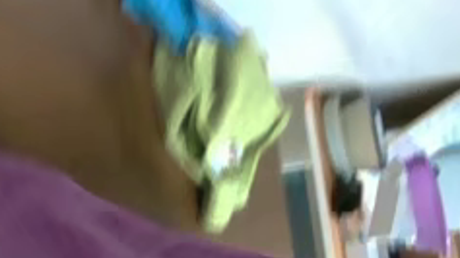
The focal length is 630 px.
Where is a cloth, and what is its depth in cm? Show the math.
Pixel: (226, 115)
Edges: (189, 44), (251, 187)
Span in pixels = √((251 − 189)² + (187 − 44)²) = 156 px
Real span ≈ 15.6 cm
Depth = focal length × real span ÷ span in pixels = 630 × 15.6 ÷ 156 = 63.0 cm
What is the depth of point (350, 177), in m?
1.431
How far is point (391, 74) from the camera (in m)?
1.326
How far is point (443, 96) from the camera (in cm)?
159.8
